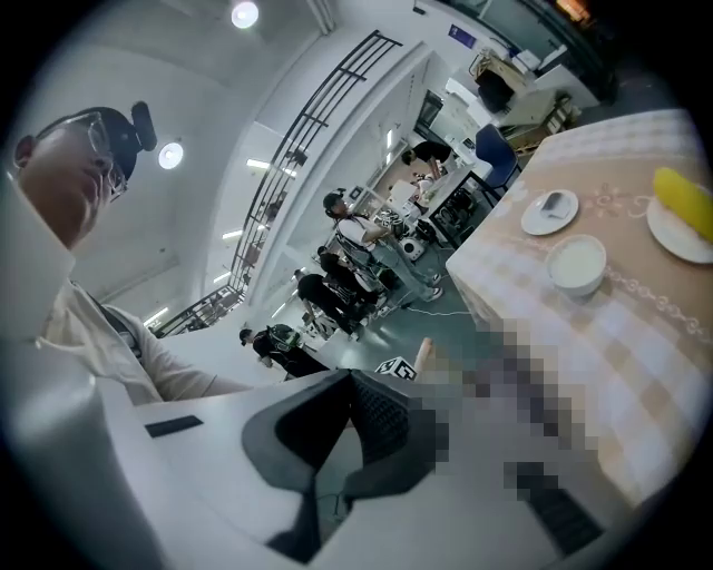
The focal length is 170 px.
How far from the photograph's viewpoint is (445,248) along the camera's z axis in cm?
221.8

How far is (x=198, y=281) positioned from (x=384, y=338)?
20.017 ft

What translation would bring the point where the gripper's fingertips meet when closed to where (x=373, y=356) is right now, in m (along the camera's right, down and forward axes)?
(0.282, 0.846, 1.973)

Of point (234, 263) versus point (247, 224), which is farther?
point (234, 263)

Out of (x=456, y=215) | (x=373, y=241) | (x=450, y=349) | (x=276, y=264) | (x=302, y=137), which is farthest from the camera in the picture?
(x=276, y=264)

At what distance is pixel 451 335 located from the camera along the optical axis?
4.034 ft

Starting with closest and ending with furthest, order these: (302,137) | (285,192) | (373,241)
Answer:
(373,241)
(302,137)
(285,192)

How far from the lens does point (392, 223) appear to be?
329.8 centimetres

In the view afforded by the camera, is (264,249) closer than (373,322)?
No

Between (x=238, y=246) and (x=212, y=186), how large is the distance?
1.699 metres

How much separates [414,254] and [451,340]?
1991mm

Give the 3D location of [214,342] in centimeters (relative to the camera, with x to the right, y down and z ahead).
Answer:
(-211.0, 84.5, 209.8)

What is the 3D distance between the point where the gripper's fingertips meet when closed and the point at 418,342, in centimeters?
166.4

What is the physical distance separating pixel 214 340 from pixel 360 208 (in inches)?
139.08

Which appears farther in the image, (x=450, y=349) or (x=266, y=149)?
(x=266, y=149)

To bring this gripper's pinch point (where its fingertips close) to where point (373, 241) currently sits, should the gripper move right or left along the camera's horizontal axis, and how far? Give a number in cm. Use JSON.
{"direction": "right", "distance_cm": 21.6}

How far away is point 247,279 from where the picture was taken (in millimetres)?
4452

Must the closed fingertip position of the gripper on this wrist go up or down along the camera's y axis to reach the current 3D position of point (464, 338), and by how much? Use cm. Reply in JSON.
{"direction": "down", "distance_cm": 33.3}

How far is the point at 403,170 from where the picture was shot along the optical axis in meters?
4.566

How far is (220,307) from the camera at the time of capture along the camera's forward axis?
414.2 cm

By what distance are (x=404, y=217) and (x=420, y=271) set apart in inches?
49.64

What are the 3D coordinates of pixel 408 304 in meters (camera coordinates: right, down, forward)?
(0.747, 0.232, 2.192)

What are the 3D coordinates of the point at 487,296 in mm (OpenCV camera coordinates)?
(299, 21, 316)

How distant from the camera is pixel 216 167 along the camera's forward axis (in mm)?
2784

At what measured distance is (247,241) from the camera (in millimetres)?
3869

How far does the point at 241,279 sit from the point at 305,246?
2.416m

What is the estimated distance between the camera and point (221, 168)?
290.5 centimetres
